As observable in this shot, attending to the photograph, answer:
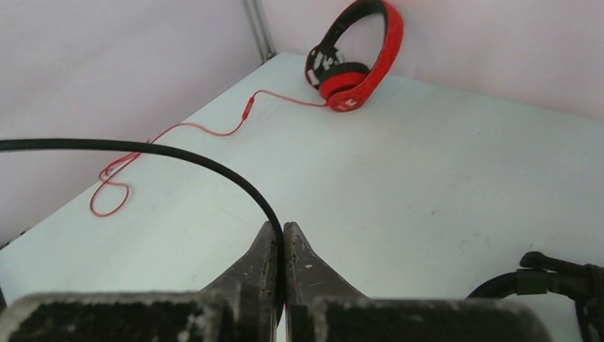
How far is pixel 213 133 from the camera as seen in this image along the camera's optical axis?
2.295 feet

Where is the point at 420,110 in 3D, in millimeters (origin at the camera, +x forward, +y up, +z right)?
(608, 95, 187)

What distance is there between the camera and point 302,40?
82.9 centimetres

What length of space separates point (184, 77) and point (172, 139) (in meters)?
0.17

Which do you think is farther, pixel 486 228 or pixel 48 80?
pixel 48 80

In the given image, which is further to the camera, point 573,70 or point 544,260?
point 573,70

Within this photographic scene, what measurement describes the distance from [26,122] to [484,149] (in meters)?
0.73

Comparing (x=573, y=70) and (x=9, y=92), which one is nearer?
(x=573, y=70)

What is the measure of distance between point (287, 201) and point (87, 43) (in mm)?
470

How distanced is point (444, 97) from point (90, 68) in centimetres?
62.1

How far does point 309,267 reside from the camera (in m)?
0.10

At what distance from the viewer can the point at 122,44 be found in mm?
696

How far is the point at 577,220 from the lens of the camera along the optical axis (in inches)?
16.16

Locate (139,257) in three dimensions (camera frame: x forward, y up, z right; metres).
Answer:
(0.510, -0.121, -0.229)

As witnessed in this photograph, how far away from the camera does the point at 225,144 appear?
2.181ft

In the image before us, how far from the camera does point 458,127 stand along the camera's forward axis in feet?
1.84

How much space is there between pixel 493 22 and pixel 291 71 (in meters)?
0.39

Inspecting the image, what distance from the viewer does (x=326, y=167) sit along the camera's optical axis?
0.56 meters

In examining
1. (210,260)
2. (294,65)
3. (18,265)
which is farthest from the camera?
(294,65)

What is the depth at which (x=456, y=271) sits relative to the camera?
397 mm

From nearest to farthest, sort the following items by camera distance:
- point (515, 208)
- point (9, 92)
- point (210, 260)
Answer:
point (515, 208), point (210, 260), point (9, 92)

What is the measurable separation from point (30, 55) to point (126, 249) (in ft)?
1.21

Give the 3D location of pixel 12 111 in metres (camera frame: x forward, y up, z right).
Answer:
(0.606, 0.100, -0.489)
